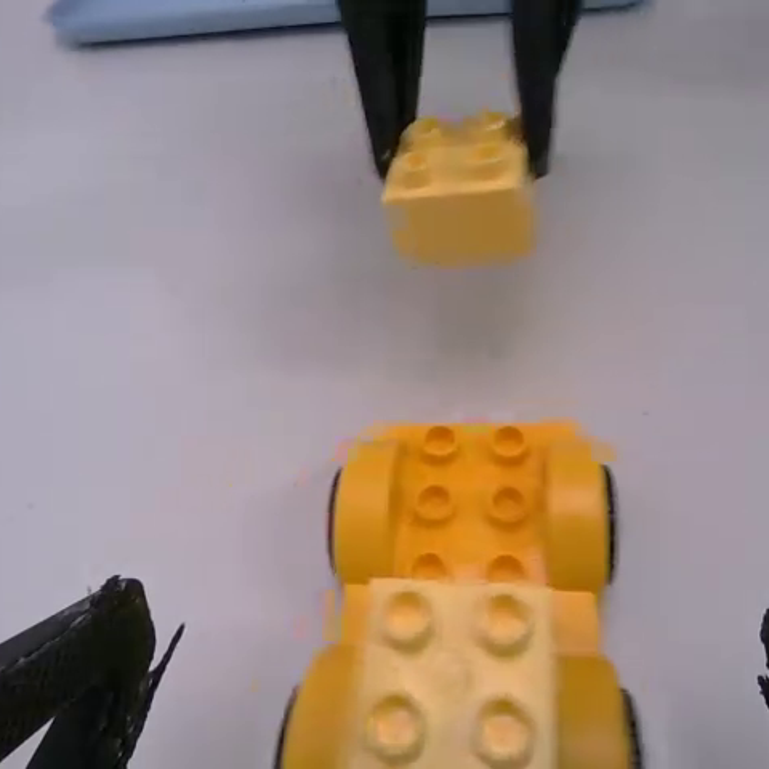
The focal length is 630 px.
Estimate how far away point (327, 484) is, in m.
0.169
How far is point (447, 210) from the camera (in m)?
0.137
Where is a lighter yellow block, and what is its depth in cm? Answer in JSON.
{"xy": [457, 681], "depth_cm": 9.8}
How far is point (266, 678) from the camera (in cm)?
13.8
